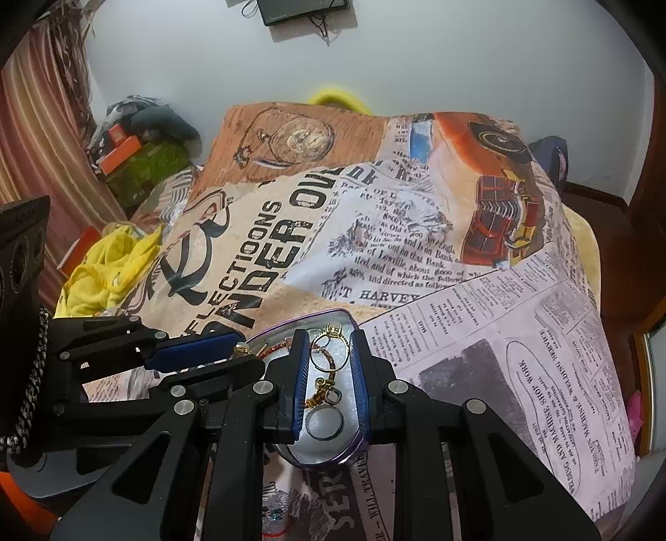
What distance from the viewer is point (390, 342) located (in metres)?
0.173

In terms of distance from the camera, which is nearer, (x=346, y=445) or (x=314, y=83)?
(x=346, y=445)

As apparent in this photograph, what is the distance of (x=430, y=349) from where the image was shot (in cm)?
15.8

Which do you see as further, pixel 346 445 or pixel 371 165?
pixel 371 165

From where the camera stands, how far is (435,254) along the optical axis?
0.731 feet

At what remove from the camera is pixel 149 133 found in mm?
1078

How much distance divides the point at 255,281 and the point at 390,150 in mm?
402

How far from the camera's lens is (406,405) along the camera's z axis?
0.228 feet

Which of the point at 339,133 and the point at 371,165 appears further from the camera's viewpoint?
the point at 339,133

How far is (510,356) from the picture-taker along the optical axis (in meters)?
0.135

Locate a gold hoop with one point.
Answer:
(328, 352)

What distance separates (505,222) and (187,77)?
1669 mm

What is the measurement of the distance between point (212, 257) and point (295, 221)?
0.326 feet

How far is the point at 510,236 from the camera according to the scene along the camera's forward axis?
22.7cm

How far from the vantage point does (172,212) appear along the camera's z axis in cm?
81.3

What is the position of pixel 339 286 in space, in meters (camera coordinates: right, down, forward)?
(0.012, 0.009, 0.213)

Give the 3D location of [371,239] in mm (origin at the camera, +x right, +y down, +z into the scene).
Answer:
(42, -32, 229)

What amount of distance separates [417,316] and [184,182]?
1006 millimetres
